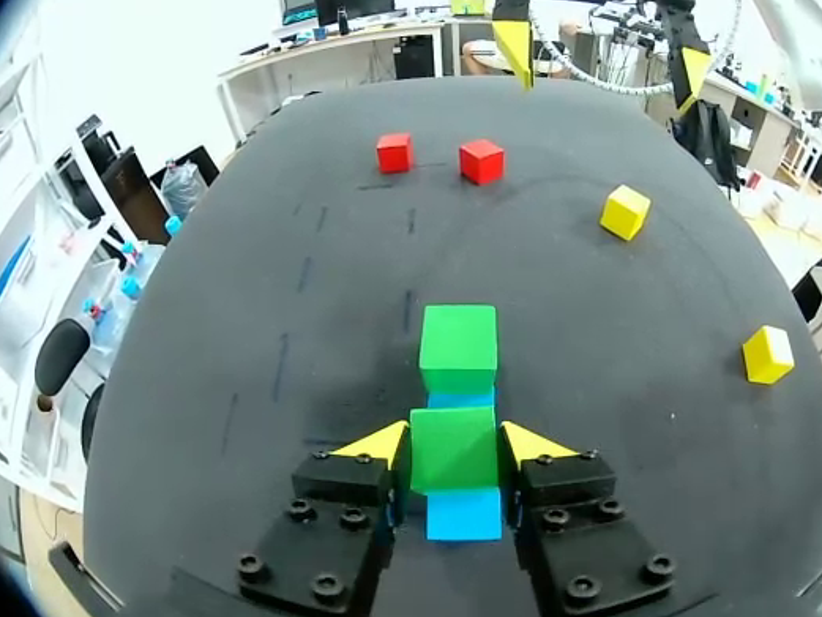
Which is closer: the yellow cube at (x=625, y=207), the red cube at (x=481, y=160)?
the yellow cube

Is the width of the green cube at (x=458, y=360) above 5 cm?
no

